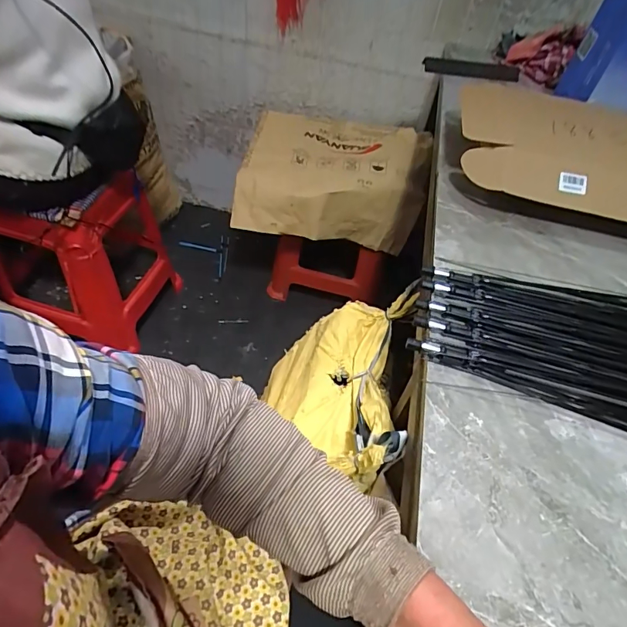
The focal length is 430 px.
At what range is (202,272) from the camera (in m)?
1.558

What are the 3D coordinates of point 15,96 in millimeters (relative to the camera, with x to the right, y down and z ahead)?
(-513, -373, 742)

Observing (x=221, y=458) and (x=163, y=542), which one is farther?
(x=163, y=542)

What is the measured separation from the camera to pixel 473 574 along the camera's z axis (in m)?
0.354

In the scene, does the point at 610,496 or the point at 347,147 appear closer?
the point at 610,496

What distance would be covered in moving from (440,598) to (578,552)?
20.8 centimetres

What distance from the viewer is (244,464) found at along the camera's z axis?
11.75 inches

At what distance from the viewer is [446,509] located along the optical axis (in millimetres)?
386

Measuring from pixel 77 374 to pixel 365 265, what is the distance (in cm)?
120.7

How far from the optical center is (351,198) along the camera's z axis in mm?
1185

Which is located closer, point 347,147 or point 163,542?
point 163,542

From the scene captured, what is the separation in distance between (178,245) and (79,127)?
2.607 ft

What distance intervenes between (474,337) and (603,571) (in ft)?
0.793

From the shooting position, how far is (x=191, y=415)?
0.274 m

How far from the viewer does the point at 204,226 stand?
167.9 centimetres

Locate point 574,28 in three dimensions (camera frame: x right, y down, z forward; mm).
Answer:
(647, -706, 1069)

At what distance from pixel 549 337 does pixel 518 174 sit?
31.6 centimetres

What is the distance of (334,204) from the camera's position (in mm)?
1181

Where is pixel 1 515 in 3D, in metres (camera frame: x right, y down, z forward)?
(-0.127, 0.083, 0.176)

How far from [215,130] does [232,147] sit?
76 mm

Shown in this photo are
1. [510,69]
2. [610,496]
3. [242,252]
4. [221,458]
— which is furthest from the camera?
[242,252]

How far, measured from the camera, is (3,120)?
76.3cm

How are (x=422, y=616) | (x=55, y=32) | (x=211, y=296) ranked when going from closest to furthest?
1. (x=422, y=616)
2. (x=55, y=32)
3. (x=211, y=296)
